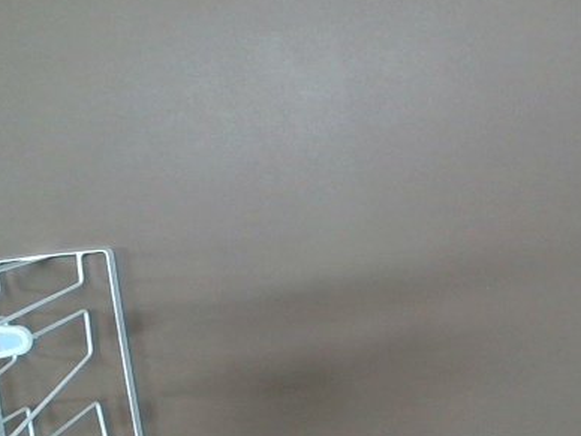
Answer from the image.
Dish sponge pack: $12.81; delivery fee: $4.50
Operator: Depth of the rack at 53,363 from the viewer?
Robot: about 21.6 inches
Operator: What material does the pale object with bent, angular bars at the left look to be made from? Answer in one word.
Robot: Wire
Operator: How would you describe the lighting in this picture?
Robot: Dim, with soft shadows
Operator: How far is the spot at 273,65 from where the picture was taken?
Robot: about 20.1 inches
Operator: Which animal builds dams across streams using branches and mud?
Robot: The beaver
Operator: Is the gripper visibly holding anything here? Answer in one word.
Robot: No
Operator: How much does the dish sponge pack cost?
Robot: The dish sponge pack costs $12.81.
